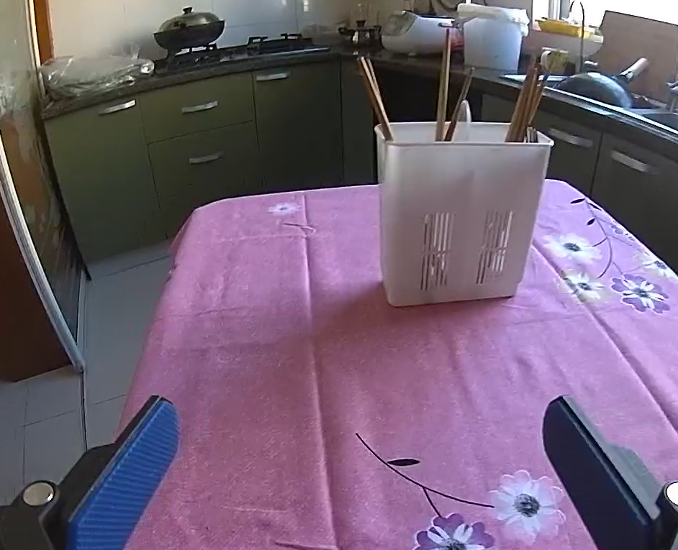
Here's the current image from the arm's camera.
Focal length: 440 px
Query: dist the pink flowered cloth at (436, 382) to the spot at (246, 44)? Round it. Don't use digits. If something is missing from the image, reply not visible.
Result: two hundred nine centimetres
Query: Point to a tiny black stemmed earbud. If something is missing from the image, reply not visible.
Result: not visible
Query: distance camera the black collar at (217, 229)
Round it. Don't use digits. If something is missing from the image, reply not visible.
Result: not visible
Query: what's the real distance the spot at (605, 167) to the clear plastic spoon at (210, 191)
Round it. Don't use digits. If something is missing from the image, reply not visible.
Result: not visible
